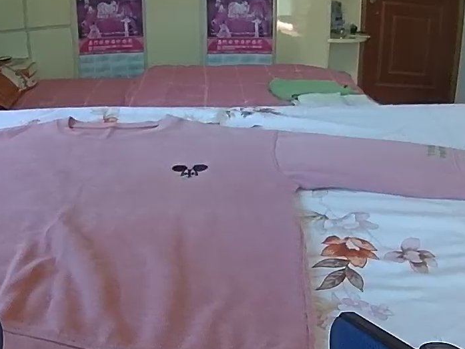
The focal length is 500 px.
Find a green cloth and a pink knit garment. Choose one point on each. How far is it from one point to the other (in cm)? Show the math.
Green cloth: pixel (277, 84), depth ≈ 195.7 cm
Pink knit garment: pixel (136, 259), depth ≈ 42.5 cm
Difference in the image plane ≈ 68.6 cm
Depth difference = 195.7 − 42.5 = 153.2 cm
Total distance = √(difference in the image plane² + depth difference²) = √(68.6² + 153.2²) = 167.9 cm
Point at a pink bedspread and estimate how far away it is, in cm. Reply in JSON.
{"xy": [166, 84], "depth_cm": 202.2}
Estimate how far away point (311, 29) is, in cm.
262.1
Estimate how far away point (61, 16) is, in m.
2.618
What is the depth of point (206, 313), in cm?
35.3
